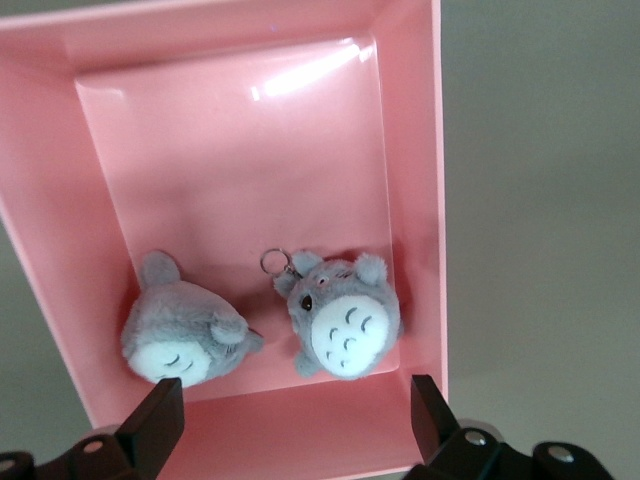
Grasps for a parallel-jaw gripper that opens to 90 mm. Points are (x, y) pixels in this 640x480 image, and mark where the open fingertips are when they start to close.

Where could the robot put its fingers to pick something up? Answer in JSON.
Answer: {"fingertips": [[184, 377], [207, 285]]}

